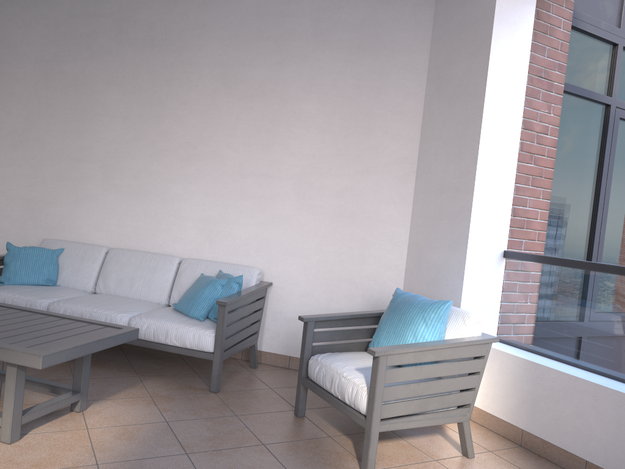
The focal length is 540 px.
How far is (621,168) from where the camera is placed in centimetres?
459

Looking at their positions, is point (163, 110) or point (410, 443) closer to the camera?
point (410, 443)

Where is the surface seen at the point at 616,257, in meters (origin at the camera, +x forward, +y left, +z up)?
(4.65, -2.61, -0.20)

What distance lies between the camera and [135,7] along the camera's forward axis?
456 centimetres

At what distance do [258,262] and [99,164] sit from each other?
5.53ft

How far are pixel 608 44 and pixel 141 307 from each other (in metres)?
4.21

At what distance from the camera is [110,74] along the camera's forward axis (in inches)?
182

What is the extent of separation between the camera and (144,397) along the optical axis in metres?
3.25

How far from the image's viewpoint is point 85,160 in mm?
4705

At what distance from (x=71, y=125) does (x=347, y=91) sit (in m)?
2.48

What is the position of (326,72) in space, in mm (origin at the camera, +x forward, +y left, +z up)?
(4091, -108, 1220)

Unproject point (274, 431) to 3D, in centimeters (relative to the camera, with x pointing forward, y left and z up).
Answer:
(296, 21, -108)

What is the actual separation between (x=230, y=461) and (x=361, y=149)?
2.37 meters

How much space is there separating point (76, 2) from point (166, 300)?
109 inches

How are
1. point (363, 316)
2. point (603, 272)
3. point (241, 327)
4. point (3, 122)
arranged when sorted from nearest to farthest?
point (603, 272)
point (363, 316)
point (241, 327)
point (3, 122)

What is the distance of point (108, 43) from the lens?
183 inches

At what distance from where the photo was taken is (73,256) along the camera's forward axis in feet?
14.6

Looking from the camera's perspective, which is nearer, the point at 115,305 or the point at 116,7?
the point at 115,305

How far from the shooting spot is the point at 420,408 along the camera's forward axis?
2686 mm

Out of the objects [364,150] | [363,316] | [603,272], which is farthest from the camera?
[364,150]

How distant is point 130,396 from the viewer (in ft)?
10.7

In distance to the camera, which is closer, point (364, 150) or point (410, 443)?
point (410, 443)

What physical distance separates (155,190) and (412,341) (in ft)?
8.60
